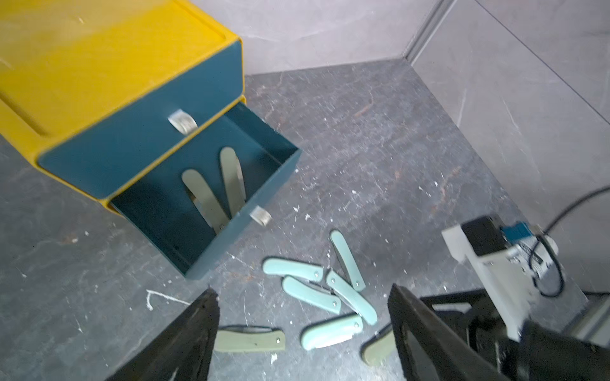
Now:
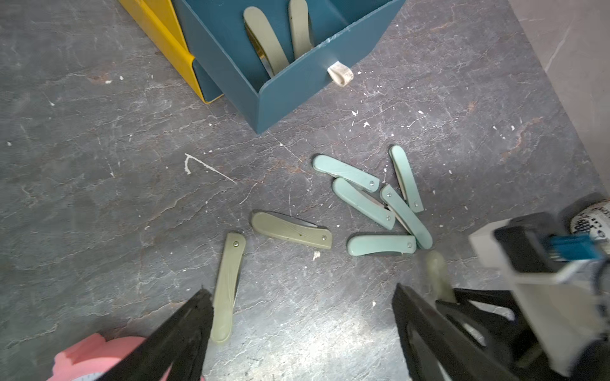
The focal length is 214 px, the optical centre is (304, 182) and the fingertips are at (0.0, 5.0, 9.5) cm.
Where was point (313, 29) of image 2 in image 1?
[242, 167]
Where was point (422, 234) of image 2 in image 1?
[366, 311]
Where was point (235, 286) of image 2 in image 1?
out of view
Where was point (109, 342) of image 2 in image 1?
out of view
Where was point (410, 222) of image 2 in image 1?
[355, 302]
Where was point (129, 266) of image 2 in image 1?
out of view
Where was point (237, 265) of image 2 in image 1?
out of view
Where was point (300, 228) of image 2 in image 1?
[255, 337]
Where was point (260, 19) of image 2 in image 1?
[196, 179]
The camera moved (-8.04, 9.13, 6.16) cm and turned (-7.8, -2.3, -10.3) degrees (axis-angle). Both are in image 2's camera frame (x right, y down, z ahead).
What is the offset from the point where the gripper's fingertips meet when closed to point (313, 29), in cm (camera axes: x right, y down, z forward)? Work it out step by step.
Same point in image 1: (242, 167)
Lens distortion: small, but non-square pixels can throw off triangulation
Estimated depth ≈ 25.0 cm
Right of the camera ≈ 1.1 cm
Down from the camera ≈ -16.8 cm
From the fingertips = (right, down, depth) - fingertips = (1.1, -16.8, 25.0) - (0.0, 5.0, 9.5) = (1.1, -21.8, 15.5) cm
If I closed now, would that point be between the fingertips? no
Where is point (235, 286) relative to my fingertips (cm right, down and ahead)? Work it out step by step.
Same point in image 1: out of view, so can't triangulate
Estimated depth ≈ 23.3 cm
Right of the camera ≈ -7.5 cm
Down from the camera ≈ 10.6 cm
From the fingertips = (right, down, depth) - fingertips = (-7.5, 10.6, 23.3) - (0.0, 5.0, 9.5) = (-7.5, 5.6, 13.8) cm
If I closed now, would that point be between the fingertips? no
